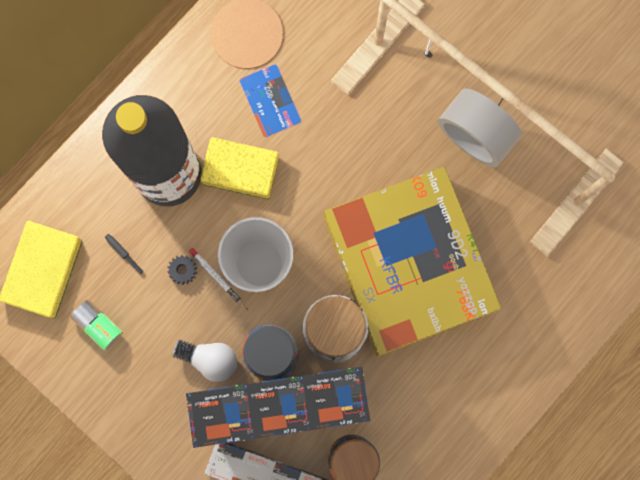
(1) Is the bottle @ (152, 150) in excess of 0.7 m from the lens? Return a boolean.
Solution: true
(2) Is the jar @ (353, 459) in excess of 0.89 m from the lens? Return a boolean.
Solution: true
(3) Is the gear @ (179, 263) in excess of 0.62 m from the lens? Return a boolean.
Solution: true
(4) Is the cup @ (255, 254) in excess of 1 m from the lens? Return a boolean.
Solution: true
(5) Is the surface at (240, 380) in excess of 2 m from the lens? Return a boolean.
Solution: false
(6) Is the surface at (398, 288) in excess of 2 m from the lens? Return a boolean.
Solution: false
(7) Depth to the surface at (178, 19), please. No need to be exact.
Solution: about 2.2 m
